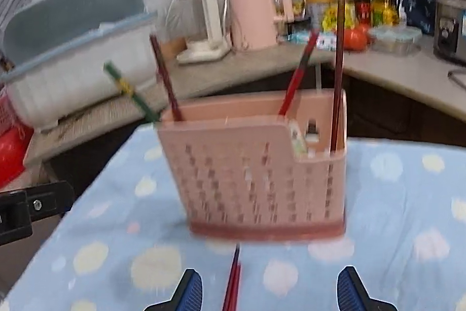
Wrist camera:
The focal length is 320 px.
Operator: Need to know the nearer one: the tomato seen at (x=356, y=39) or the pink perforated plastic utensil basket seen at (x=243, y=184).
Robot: pink perforated plastic utensil basket
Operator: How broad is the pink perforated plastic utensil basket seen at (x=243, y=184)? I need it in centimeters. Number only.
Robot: 17.9
